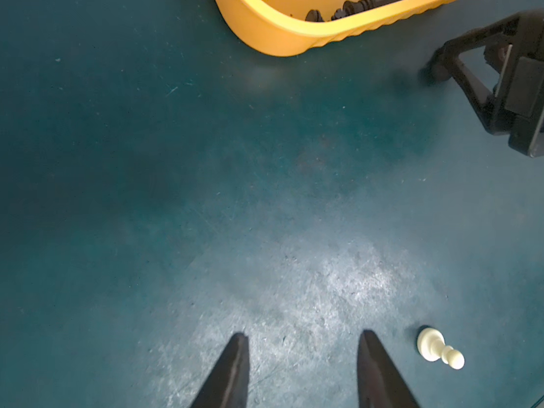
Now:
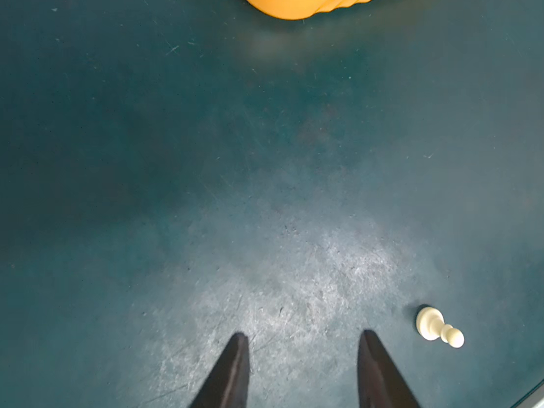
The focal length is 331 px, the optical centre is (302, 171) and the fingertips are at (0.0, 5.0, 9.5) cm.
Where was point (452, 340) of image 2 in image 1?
[453, 362]
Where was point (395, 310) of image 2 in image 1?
[396, 332]
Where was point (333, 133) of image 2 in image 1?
[329, 162]
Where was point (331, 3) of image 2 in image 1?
[322, 41]
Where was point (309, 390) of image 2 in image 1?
out of view
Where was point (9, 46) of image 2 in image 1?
[15, 97]
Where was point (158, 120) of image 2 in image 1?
[159, 159]
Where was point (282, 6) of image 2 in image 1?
[274, 46]
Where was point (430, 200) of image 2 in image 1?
[427, 222]
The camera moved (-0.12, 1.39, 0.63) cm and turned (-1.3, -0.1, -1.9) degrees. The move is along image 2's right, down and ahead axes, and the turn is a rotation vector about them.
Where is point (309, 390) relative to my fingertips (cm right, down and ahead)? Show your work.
Same point in image 1: out of view, so can't triangulate
Depth ≈ 21.2 cm
Right of the camera ≈ 0.4 cm
Down from the camera ≈ 13.2 cm
From the fingertips = (right, down, depth) - fingertips = (0.4, 13.2, 21.2) - (0.0, 5.0, 9.5) = (0.4, 8.2, 11.7) cm
Is that point where the fingertips would close? no
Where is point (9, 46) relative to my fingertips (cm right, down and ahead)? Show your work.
Same point in image 1: (15, 97)
Lens distortion: small, but non-square pixels can throw off triangulation
Depth ≈ 16.6 cm
Right of the camera ≈ -14.8 cm
Down from the camera ≈ -5.9 cm
From the fingertips = (right, down, depth) - fingertips = (-14.8, -5.9, 16.6) - (0.0, 5.0, 9.5) = (-14.8, -10.9, 7.1) cm
Is that point where the fingertips would close? no
